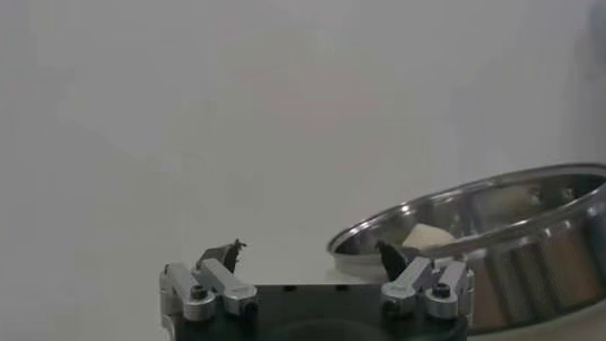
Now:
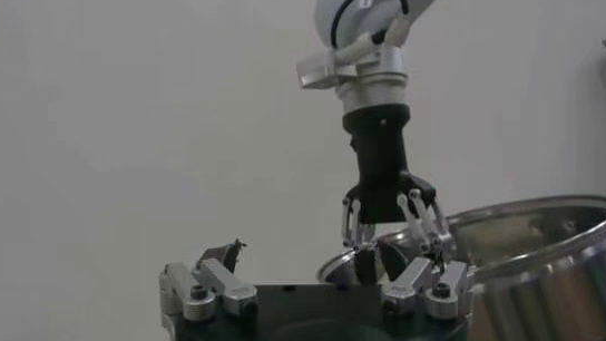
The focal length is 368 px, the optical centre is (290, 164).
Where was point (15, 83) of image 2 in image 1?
[19, 70]
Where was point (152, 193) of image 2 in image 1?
[161, 174]
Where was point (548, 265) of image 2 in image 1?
[546, 230]
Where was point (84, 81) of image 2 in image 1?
[87, 66]
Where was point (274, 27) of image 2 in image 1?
[274, 4]
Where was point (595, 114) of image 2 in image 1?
[596, 82]
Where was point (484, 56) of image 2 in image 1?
[485, 27]
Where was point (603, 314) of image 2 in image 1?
[596, 273]
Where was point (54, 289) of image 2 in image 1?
[72, 269]
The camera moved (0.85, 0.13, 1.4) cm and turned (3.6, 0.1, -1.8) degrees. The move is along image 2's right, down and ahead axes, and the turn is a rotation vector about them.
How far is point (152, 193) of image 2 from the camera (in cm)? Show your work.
In image 1: (161, 174)
Lens distortion: small
Corrected for the turn = (161, 174) rotated by (-3.6, -0.1, 1.8) degrees = (159, 193)
Shift in x = 159 − 152 = 7 px, too small to triangulate
Depth ≈ 65.9 cm
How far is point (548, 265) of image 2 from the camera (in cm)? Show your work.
In image 1: (546, 230)
Lens distortion: small
Corrected for the turn = (546, 230) rotated by (-3.6, -0.1, 1.8) degrees = (546, 262)
Shift in y = 262 − 265 = -3 px, too small to triangulate
Depth ≈ 24.4 cm
